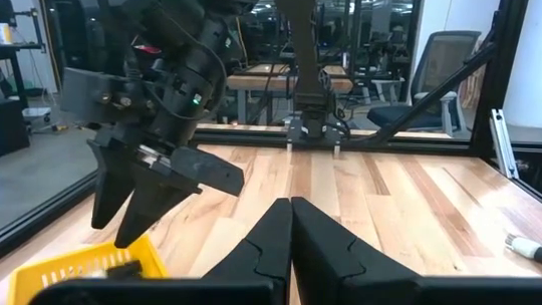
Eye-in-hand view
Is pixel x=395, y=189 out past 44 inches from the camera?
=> no
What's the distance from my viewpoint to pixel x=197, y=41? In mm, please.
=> approximately 263 millimetres
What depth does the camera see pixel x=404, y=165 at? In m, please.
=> approximately 0.672 metres
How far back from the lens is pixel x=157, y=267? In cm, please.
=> approximately 29.2 centimetres
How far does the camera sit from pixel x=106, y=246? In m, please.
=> approximately 0.311 metres
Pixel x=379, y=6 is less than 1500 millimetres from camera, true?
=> no
